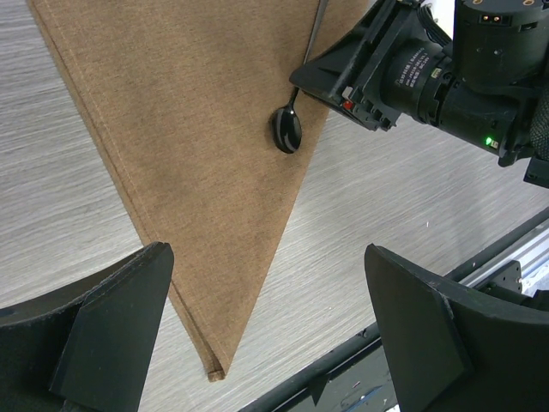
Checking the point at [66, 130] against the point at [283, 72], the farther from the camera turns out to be the point at [283, 72].
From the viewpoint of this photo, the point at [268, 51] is thirty-four centimetres away.
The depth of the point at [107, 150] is twenty-nine centimetres.
